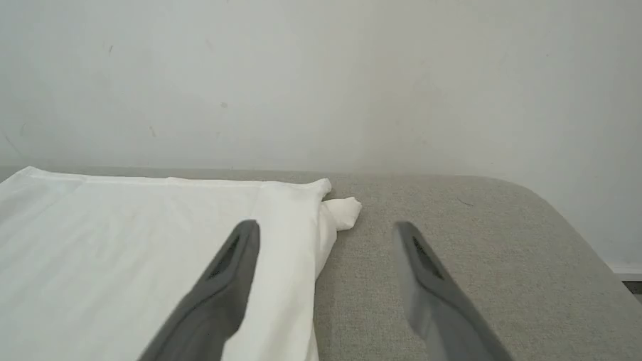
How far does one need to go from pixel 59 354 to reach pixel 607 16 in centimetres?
68.0

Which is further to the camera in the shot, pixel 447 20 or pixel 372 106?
pixel 372 106

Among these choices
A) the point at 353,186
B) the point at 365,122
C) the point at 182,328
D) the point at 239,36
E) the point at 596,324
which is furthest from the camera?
the point at 365,122

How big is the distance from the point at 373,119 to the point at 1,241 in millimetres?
462

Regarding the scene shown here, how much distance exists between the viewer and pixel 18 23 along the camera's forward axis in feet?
1.600

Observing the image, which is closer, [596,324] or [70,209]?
[596,324]

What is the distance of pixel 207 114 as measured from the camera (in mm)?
552

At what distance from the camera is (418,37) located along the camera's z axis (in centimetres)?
47.6

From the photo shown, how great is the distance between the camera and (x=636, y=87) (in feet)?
1.625

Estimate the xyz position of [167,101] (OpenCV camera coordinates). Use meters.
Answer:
(-0.238, -0.121, 0.545)

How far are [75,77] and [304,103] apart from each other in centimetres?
34.7

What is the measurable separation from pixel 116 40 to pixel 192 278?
39.7 cm

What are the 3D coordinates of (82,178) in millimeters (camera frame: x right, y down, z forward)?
(-284, -3, 416)

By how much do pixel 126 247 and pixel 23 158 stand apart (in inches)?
19.13

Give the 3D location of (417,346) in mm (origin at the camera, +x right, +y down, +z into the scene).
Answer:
(66, 115, 238)

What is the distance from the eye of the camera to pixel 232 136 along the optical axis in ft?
1.874

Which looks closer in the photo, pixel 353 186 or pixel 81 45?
pixel 353 186

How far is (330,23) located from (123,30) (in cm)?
28.9

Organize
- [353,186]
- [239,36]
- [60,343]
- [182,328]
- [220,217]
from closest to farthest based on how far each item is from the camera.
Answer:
[182,328] < [60,343] < [220,217] < [353,186] < [239,36]

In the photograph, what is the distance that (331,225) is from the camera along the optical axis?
31.5 centimetres

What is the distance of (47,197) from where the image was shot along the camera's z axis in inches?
14.85

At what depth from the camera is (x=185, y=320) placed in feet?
0.246

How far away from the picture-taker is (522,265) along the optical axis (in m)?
0.316
